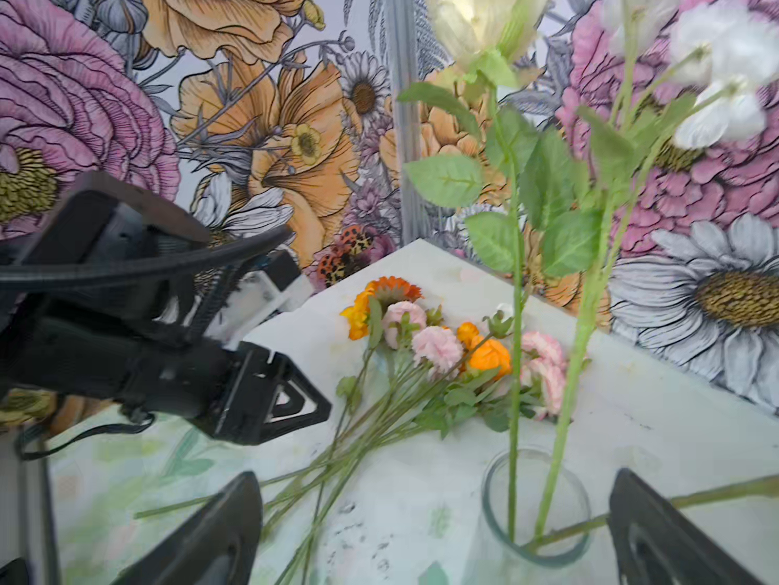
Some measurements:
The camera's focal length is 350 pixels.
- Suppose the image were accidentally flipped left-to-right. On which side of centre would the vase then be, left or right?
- Left.
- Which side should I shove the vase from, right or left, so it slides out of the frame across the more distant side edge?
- Right.
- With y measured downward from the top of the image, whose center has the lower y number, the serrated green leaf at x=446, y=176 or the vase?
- The serrated green leaf.
